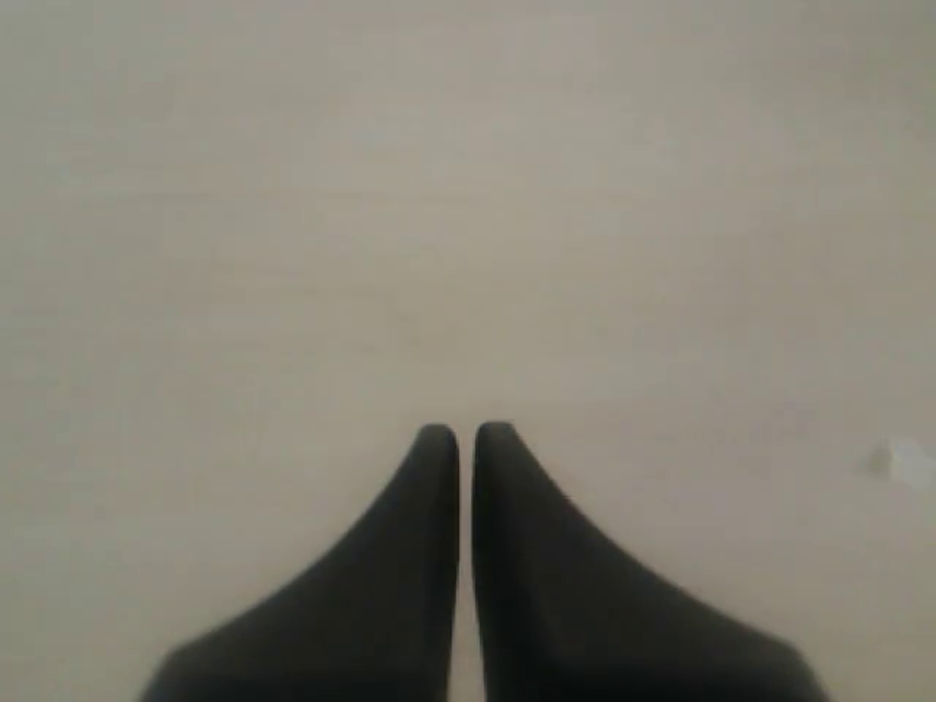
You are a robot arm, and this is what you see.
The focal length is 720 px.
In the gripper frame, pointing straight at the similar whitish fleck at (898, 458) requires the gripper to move down.
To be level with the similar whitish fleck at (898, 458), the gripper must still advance 16.1cm.
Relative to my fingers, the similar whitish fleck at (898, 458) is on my right.
